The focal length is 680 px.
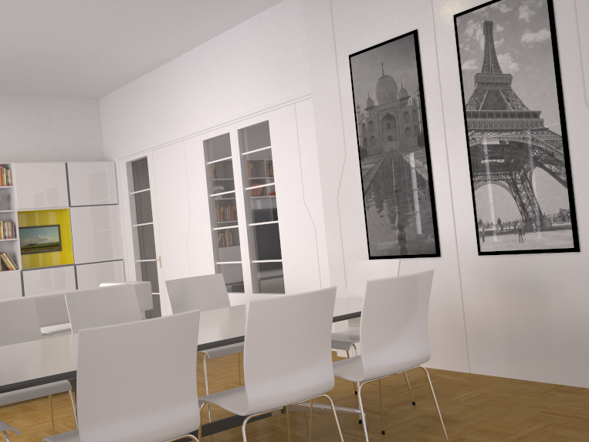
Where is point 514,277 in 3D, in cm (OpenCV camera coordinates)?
(154, 40, 479)

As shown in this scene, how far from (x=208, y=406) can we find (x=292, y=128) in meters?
3.32

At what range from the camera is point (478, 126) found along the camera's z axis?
16.1ft

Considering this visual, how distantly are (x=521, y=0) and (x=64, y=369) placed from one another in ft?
12.1

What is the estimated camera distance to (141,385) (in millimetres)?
2501

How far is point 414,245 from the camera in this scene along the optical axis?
17.9 ft

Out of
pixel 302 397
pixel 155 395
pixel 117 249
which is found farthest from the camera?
pixel 117 249

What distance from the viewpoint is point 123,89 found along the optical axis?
32.4 ft

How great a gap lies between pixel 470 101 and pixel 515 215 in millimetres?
890

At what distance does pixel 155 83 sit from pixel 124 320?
17.2 feet

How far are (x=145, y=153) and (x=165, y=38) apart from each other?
213cm

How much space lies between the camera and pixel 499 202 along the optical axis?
4818 mm

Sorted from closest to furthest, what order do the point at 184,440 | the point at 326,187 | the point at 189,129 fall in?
the point at 184,440 < the point at 326,187 < the point at 189,129

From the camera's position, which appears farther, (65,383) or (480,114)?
(480,114)

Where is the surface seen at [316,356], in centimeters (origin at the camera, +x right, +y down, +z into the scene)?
(10, 60, 303)

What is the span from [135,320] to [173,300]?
315mm

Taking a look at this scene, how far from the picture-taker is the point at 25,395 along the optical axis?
3.68 meters

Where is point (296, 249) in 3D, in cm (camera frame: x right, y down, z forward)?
(2, 29, 695)

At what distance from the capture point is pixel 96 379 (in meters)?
2.40

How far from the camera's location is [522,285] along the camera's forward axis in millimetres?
4745

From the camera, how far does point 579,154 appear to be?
14.3ft

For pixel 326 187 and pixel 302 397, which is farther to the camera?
pixel 326 187

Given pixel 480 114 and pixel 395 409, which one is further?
pixel 480 114
